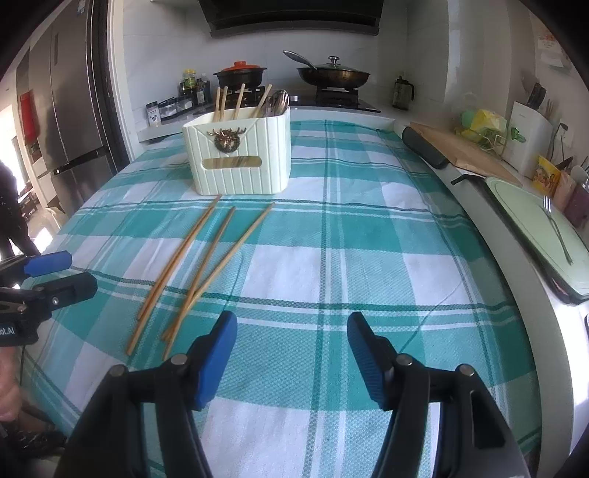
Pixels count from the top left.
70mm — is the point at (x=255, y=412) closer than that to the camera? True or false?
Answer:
False.
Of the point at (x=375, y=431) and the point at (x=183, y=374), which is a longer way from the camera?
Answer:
It would be the point at (x=375, y=431).
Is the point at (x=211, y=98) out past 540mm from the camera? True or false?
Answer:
True.
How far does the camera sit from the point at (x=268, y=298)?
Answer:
Maybe 213mm.
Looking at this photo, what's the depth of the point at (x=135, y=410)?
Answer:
Looks like 51mm.
